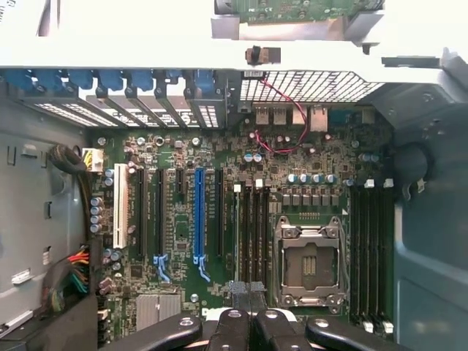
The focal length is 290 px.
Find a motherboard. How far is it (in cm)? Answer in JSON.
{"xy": [199, 211], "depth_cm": 29.9}
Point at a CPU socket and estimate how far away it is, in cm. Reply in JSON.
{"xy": [311, 268], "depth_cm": 30.6}
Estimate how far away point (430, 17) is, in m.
0.329
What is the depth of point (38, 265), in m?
0.235
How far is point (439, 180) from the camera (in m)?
0.247
